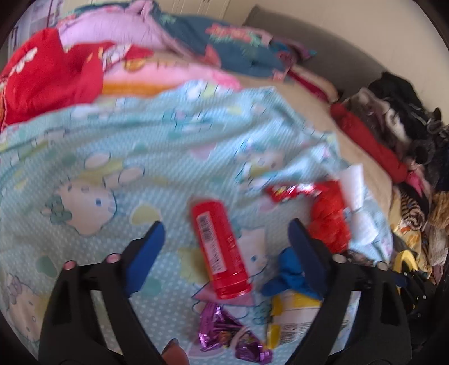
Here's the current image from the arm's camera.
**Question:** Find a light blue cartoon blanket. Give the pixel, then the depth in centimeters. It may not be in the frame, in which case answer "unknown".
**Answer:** [118, 157], 18.8 centimeters

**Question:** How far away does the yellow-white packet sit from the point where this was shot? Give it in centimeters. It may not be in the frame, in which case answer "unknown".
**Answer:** ~11.1 centimeters

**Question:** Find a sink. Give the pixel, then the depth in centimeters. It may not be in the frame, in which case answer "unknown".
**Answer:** unknown

